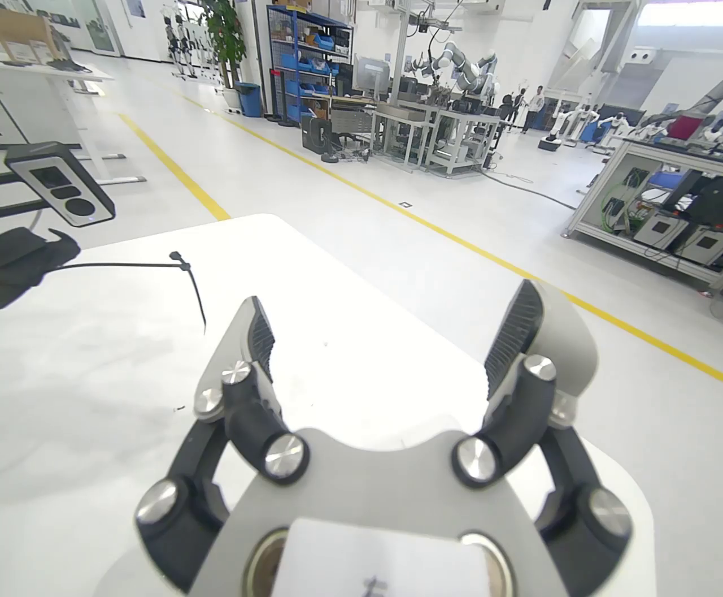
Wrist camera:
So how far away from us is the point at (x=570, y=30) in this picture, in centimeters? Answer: Its depth is about 520.0 centimeters.
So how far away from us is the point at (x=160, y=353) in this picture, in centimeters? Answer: Its depth is about 38.8 centimeters.
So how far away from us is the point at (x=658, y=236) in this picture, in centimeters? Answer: Its depth is about 224.2 centimeters.
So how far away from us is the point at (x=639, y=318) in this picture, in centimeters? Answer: Its depth is about 175.9 centimeters.
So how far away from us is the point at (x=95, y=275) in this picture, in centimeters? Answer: Its depth is about 48.3 centimeters.
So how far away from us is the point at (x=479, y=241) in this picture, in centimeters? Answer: Its depth is about 235.3 centimeters.
